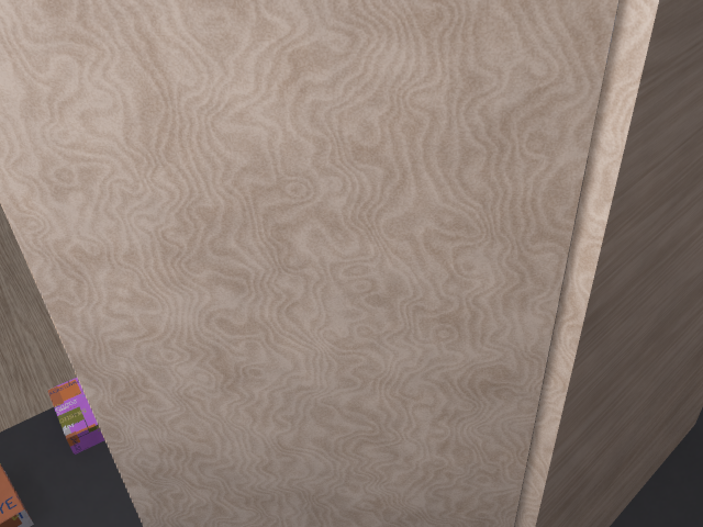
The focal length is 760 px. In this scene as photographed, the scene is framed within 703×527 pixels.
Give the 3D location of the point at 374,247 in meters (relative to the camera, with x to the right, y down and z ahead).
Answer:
(0.010, -0.007, 0.342)

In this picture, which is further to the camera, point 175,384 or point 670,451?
point 670,451

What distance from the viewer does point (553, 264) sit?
335mm

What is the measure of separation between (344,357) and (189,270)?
0.299 feet

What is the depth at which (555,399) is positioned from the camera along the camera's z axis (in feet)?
1.294

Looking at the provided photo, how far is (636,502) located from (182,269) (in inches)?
20.56

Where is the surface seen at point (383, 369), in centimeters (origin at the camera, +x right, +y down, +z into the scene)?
(1.7, 5.5, 39.7)

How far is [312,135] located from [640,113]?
0.126 meters

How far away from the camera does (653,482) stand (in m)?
0.709

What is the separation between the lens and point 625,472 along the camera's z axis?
0.606 meters

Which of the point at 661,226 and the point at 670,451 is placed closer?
the point at 661,226

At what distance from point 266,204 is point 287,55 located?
0.073 m

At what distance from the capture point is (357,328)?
0.379 metres

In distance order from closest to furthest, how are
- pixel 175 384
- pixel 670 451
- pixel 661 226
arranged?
1. pixel 661 226
2. pixel 175 384
3. pixel 670 451

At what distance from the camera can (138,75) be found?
0.298 m

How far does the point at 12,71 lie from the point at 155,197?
0.244 ft

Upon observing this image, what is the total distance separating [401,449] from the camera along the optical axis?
0.444 m

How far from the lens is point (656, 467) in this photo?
705mm

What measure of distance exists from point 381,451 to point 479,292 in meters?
0.143

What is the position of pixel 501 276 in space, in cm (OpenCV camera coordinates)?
(6.8, 0.6, 34.3)

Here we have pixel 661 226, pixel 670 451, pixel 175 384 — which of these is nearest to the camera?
pixel 661 226

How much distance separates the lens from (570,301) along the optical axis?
1.146ft
